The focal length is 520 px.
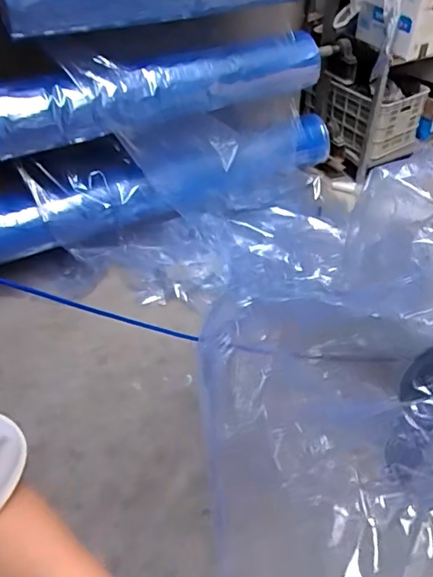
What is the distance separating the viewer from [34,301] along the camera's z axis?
1941 mm

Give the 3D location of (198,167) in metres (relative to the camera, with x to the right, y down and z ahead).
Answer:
(-0.069, -0.475, 2.009)

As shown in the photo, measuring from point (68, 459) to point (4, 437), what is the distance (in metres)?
1.286

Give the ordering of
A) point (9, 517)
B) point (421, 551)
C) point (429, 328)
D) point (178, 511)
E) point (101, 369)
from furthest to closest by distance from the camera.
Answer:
1. point (101, 369)
2. point (178, 511)
3. point (429, 328)
4. point (421, 551)
5. point (9, 517)

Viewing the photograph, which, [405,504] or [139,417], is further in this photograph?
[139,417]

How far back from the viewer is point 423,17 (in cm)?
189.1

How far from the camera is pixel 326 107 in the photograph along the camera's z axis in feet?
7.947

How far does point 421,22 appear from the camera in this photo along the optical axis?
1.914 m

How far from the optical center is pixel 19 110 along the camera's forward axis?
5.195 ft

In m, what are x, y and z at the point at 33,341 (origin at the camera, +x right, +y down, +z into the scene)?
(-0.604, 0.169, 1.838)

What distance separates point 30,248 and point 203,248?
1.998 ft

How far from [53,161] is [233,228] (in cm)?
66.1

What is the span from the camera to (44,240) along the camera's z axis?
1902 millimetres

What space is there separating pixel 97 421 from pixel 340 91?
172.4 cm

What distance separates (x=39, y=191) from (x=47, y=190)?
27 millimetres

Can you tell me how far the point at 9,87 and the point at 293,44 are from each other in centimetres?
103.8

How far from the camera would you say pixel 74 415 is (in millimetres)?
1645

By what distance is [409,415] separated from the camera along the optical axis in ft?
2.197

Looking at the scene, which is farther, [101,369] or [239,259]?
[239,259]

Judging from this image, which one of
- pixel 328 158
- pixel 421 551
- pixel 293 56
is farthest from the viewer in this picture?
pixel 328 158

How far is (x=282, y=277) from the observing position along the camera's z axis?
152.2 centimetres

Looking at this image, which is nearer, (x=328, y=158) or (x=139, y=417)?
(x=139, y=417)

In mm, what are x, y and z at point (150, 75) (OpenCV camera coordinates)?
(-217, -698, 1667)
